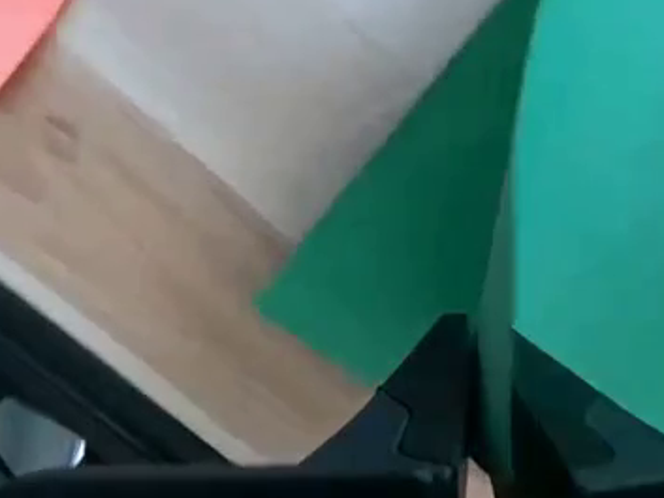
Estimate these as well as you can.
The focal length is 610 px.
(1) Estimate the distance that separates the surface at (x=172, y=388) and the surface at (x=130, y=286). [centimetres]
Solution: 2.7 cm
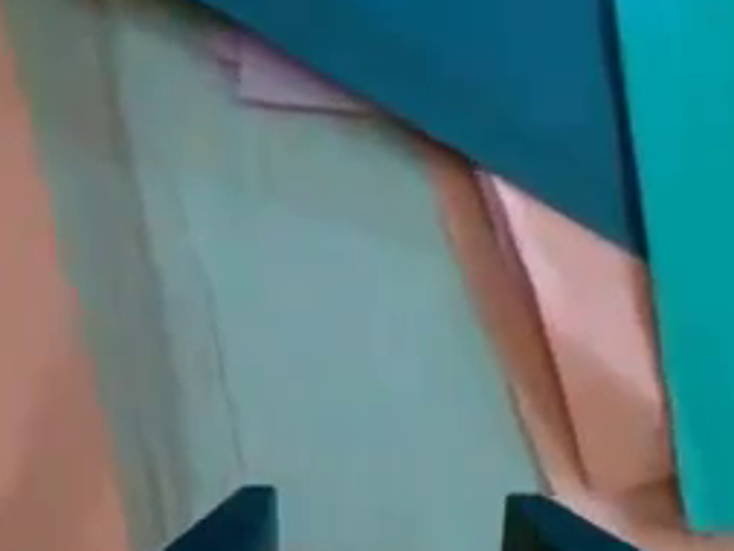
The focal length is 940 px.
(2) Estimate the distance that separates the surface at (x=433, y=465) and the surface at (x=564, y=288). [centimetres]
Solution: 5.1 cm
